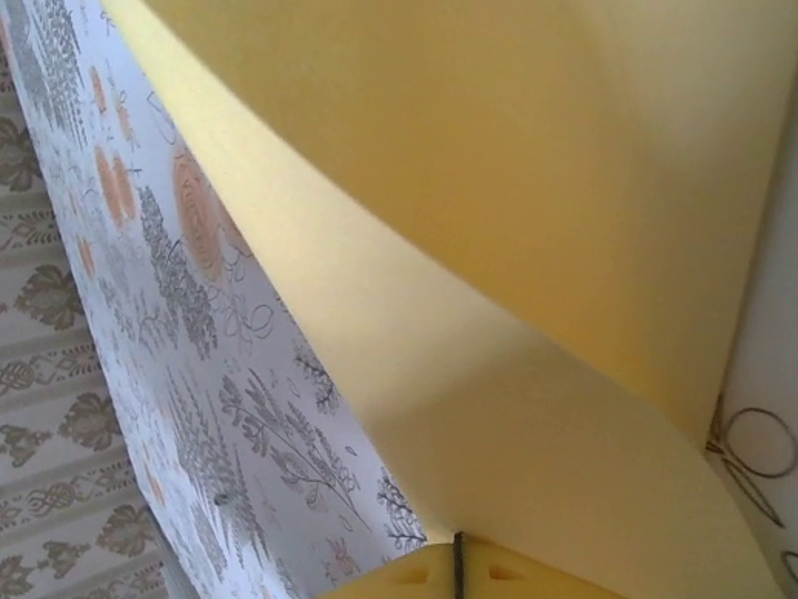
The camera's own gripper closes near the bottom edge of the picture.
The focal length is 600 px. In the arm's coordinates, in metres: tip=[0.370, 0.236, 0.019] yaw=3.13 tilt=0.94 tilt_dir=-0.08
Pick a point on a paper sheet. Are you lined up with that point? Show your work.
Paper sheet: pixel (493, 184)
Spot straight below the gripper: (497, 551)
Gap right in the picture ≈ 0.007 m
Gap up in the picture ≈ 0.059 m
Picture right, in the arm's axes = (cos(yaw), sin(yaw)) = (cos(3.13), sin(3.13)) = (-1.000, 0.012)
Picture up, in the arm's axes = (-sin(yaw), cos(yaw)) = (-0.012, -1.000)
Move = gap right * picture right + gap up * picture up = 0.007 * (-1.000, 0.012) + 0.059 * (-0.012, -1.000) = (-0.008, -0.059) m
Goal = tip + move = (0.370, 0.236) + (-0.008, -0.059) = (0.362, 0.177) m
Distance to move = sqrt((-0.008)^2 + (-0.059)^2) = 0.060 m
Lined up (within 0.02 m)? 0.060 >= 0.02, so no
